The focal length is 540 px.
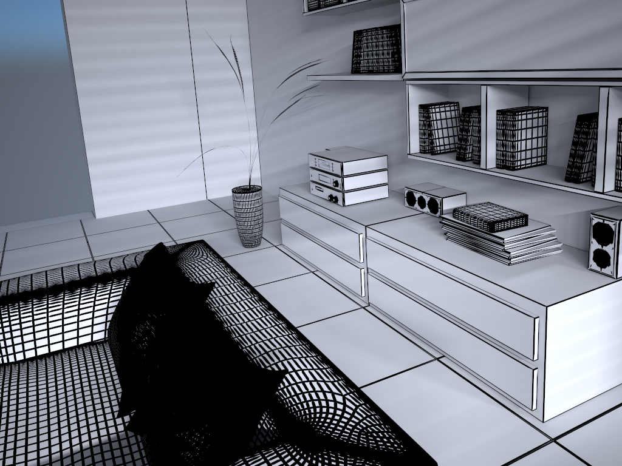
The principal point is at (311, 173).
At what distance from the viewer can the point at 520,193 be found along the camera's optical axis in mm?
2559

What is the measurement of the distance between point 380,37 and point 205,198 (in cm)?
302

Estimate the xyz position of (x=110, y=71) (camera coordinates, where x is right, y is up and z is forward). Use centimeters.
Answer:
(-182, 93, 486)

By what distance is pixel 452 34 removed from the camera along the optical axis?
2.39 metres

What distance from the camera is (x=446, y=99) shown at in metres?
2.89

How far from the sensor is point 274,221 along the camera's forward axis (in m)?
4.55

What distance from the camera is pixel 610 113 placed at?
5.97 ft

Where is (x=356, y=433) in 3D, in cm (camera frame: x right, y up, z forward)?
(10, -54, 112)

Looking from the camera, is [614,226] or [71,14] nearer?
[614,226]

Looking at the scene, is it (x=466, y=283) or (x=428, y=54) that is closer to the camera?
(x=466, y=283)

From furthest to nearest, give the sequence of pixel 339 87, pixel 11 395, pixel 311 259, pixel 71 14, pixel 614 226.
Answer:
pixel 71 14
pixel 339 87
pixel 311 259
pixel 614 226
pixel 11 395

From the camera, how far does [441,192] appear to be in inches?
115

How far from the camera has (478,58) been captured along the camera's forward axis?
7.45 feet

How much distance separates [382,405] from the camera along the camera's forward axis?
6.77 ft

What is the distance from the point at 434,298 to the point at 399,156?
1.24 metres

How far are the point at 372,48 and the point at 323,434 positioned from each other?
2376 millimetres

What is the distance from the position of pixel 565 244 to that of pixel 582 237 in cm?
10

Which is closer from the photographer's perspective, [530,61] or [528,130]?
[530,61]

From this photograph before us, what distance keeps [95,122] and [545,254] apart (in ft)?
13.2

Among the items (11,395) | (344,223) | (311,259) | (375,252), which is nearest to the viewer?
(11,395)

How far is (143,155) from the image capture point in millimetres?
5105

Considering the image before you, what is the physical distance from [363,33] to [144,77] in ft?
8.60

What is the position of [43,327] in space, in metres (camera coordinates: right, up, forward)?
(-1.00, -0.58, 2.00)
